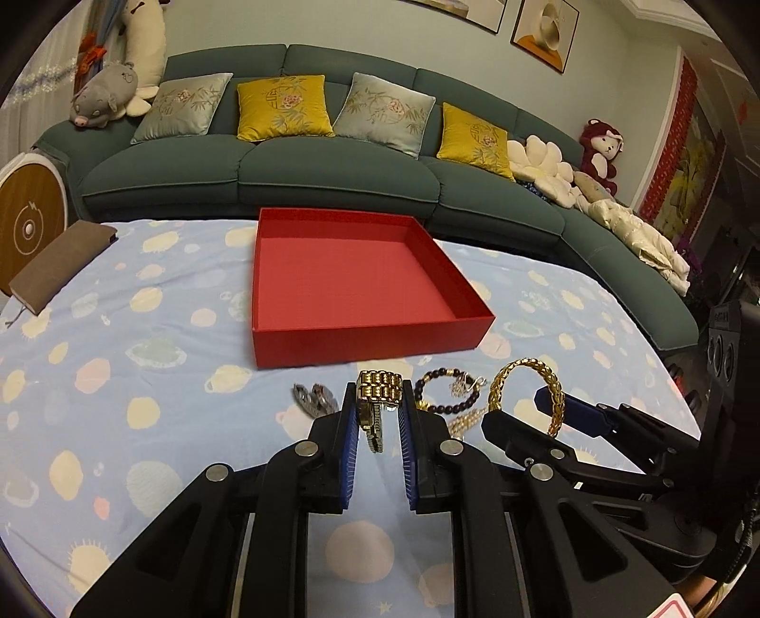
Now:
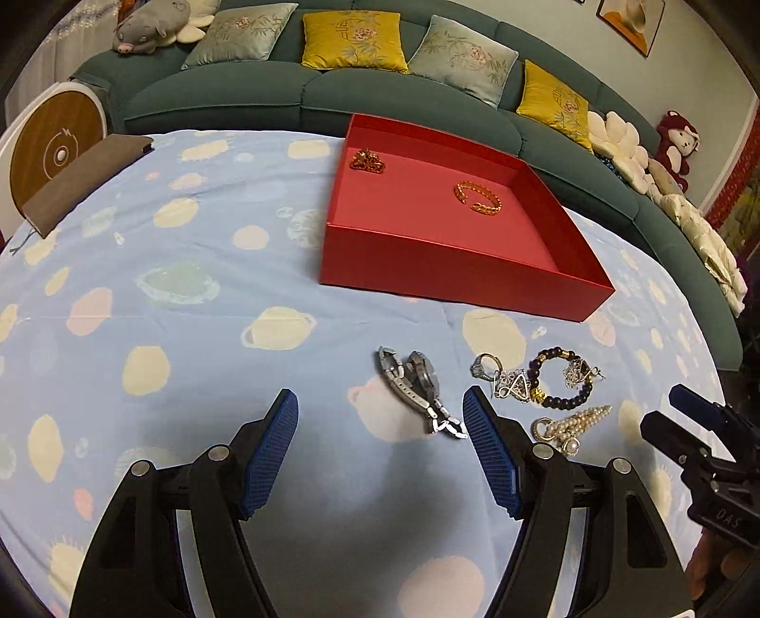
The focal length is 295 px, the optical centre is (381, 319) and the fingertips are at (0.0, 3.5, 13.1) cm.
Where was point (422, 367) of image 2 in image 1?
[321, 393]
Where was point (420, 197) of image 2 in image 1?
[323, 272]
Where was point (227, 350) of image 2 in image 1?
[196, 396]
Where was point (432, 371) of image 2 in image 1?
[330, 396]
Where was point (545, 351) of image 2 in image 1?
[429, 373]
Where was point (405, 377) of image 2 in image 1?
[312, 402]
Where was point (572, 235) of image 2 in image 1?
[458, 280]
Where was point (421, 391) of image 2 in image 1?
[323, 410]
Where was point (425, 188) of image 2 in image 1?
[328, 263]
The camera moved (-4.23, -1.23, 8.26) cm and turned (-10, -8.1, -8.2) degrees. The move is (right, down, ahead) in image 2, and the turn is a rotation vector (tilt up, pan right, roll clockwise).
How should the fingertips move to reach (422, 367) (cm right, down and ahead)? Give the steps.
Match in image 1: (321, 393)
Lens distortion: too large to triangulate
Depth ~ 15.5 cm
Right of the camera = (x - centre x) * depth / focal length = (422 - 381) * 15.5 / 295 = 2.2 cm
Down from the camera = (y - centre y) * depth / focal length = (367 - 319) * 15.5 / 295 = 2.5 cm
From the fingertips = (right, down, depth) - fingertips = (2.2, 2.5, 15.5) - (0.0, 3.5, 13.1) = (2.2, -1.0, 2.4) cm
Between the fingers? no
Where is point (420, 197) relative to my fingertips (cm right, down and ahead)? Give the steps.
Match in image 1: (323, 272)
Lens distortion: too large to triangulate
Depth ~ 28.5 cm
Right of the camera ~ 4.0 cm
Down from the camera ~ -12.7 cm
From the fingertips = (right, down, depth) - fingertips = (4.0, -12.7, 28.5) - (0.0, 3.5, 13.1) = (4.0, -16.2, 15.4) cm
Between the fingers? no
